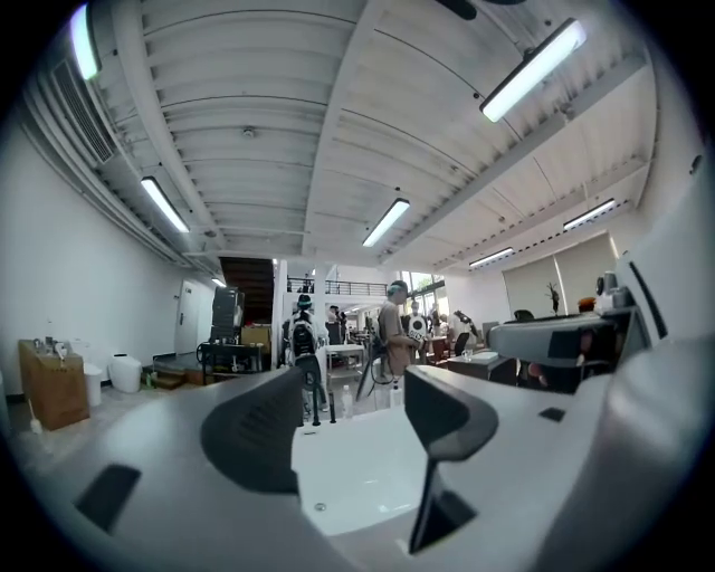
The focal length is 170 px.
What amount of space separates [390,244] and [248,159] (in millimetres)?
2877

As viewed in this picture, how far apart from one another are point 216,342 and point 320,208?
290.0cm

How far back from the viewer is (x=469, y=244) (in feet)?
11.227

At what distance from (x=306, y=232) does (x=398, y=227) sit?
158.6cm

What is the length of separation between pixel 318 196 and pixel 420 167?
131.6 cm

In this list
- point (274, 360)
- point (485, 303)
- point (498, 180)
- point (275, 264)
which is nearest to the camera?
point (498, 180)

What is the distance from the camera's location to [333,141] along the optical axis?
1318 mm

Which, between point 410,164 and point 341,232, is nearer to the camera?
point 410,164

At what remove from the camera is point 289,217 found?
2434 millimetres

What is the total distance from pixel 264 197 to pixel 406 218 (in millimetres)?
2160

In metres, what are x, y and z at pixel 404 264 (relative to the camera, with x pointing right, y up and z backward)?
(1.309, 0.576, -4.366)

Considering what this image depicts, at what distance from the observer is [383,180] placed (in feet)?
6.027

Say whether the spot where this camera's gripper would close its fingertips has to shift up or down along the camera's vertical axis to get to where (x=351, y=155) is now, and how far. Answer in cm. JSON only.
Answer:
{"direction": "up", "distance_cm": 140.7}

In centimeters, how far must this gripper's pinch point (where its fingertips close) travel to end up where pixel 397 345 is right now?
146.2

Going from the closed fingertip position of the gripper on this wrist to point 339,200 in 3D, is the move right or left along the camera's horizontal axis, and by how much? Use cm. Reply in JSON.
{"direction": "left", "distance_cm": 24.1}

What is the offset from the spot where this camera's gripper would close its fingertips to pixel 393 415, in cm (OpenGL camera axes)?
(23.7, -78.7, -80.8)

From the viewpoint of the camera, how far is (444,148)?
133.1 cm

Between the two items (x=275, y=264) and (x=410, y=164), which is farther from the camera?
(x=275, y=264)

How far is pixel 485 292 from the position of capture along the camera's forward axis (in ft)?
15.261

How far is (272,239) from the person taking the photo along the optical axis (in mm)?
3048

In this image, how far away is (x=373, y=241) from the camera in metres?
2.746

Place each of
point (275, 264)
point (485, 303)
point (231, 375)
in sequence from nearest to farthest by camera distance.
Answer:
point (231, 375), point (275, 264), point (485, 303)

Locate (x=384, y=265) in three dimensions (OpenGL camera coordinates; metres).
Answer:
(0.725, 0.513, -4.156)

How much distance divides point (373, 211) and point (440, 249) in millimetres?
2211

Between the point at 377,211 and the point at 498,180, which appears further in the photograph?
the point at 377,211

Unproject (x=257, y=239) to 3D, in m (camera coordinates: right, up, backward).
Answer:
(-1.951, 0.916, -2.998)

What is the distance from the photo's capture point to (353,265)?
3.891 m
